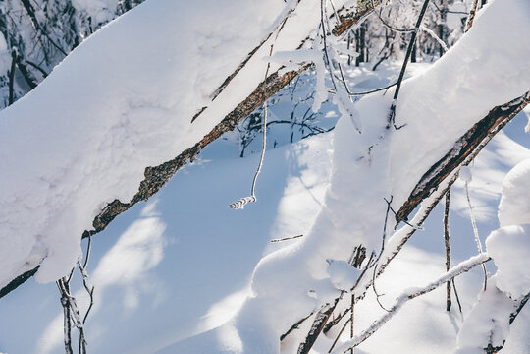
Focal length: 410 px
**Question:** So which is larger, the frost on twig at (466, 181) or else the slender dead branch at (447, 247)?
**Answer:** the slender dead branch

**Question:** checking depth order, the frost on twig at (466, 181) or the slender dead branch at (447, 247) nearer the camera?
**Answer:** the frost on twig

